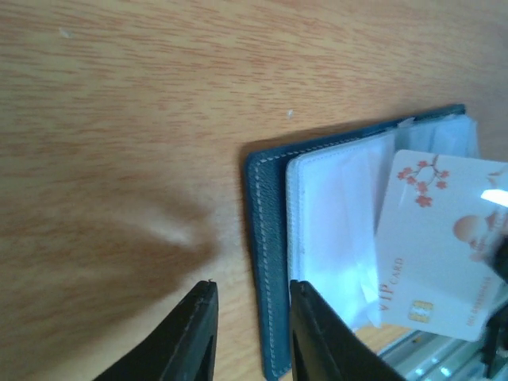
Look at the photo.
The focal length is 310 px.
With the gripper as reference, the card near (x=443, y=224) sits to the right.
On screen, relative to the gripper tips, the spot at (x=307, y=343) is lower.
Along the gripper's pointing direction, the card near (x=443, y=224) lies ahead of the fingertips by 4.0cm.
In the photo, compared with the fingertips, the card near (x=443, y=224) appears higher.
